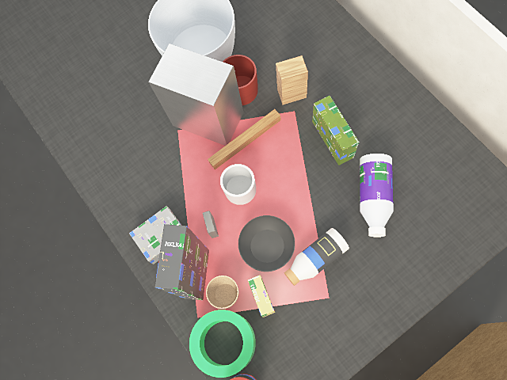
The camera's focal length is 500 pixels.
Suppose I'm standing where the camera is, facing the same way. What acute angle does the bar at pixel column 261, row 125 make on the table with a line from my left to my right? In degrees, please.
38

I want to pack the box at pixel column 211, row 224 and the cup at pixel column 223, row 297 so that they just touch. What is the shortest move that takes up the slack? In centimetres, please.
8

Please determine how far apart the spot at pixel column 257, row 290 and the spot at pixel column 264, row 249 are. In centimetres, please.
9

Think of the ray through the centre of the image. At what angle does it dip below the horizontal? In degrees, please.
73

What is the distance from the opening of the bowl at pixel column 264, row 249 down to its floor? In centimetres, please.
3

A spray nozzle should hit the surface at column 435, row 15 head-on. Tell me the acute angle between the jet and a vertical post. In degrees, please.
90

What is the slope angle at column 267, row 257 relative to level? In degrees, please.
0

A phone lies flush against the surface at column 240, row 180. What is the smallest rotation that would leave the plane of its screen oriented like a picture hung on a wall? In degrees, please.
88

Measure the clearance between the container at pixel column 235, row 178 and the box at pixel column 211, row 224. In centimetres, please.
4

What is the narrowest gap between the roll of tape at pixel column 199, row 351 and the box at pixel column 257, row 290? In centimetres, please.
3

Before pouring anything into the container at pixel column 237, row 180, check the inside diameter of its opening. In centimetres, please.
6

